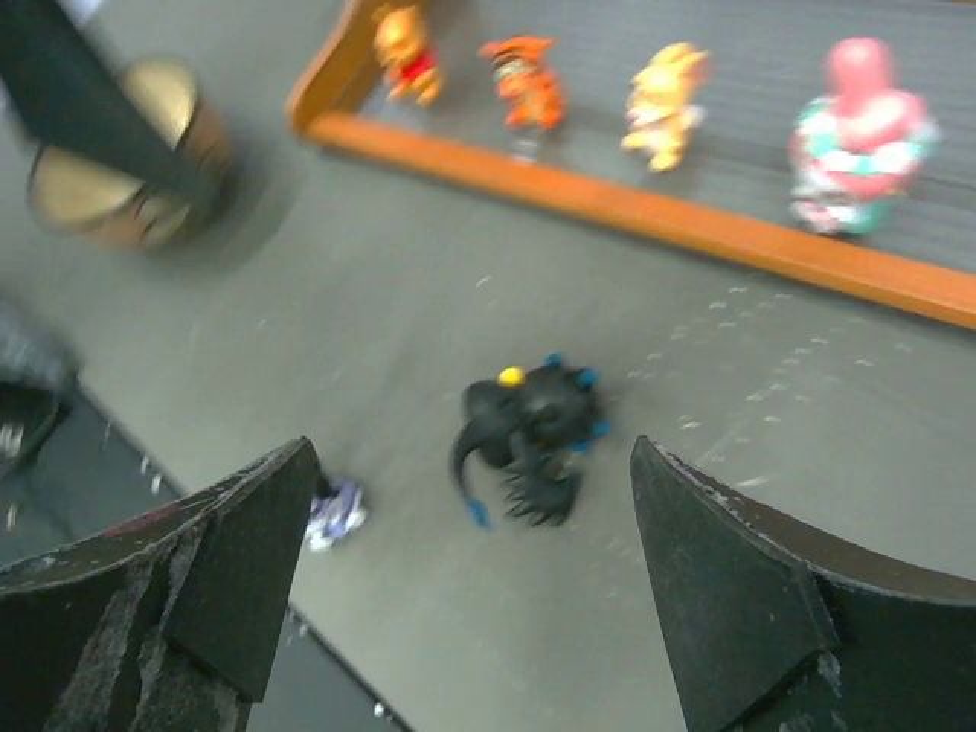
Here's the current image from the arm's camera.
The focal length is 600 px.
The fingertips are 13 centimeters off the table.
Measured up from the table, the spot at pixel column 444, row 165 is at 2 centimeters.
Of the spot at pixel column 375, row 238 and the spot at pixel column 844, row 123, the spot at pixel column 375, row 238 is lower.
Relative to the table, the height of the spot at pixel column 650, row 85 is 6 centimeters.
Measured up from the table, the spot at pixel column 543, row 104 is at 3 centimeters.
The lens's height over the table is 27 centimeters.
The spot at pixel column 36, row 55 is 19 centimeters above the table.
